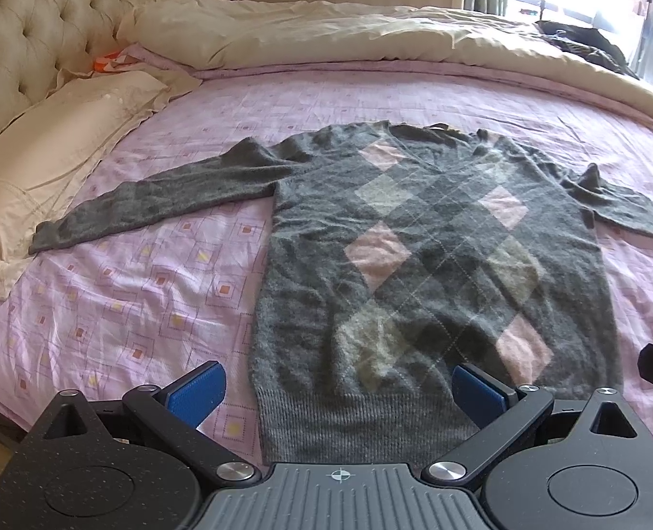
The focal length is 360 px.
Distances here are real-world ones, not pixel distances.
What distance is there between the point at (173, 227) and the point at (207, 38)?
My estimate is 0.679 m.
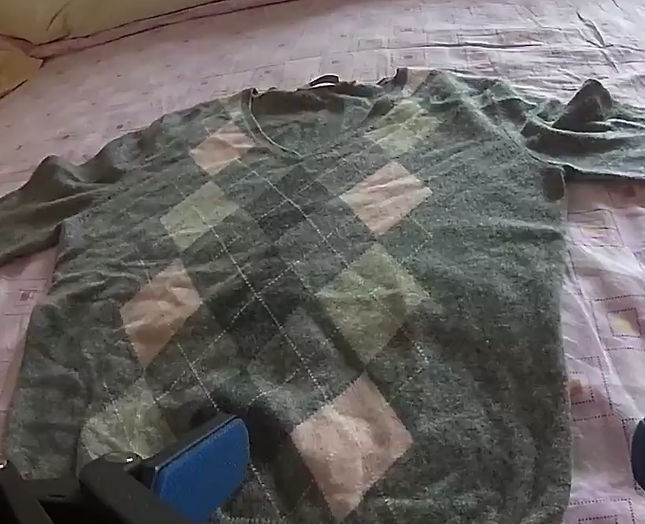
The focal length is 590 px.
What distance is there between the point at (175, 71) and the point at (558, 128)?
My estimate is 0.488 m.
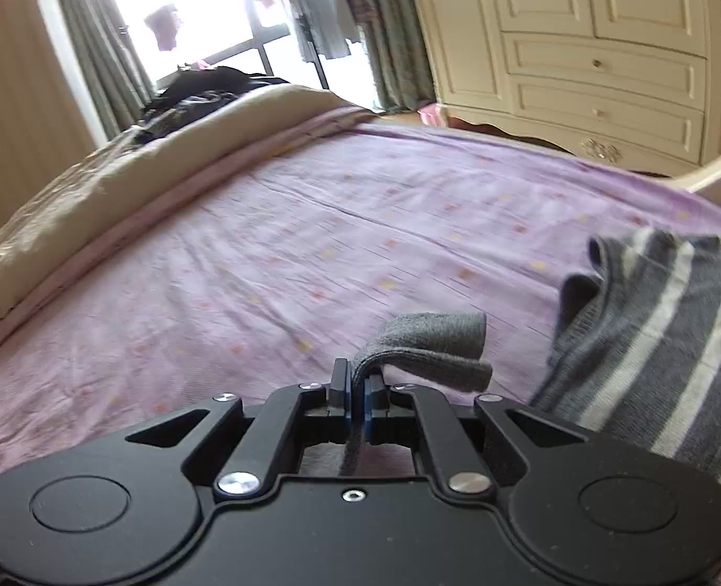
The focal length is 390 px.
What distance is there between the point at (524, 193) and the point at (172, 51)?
My estimate is 1.991 m.
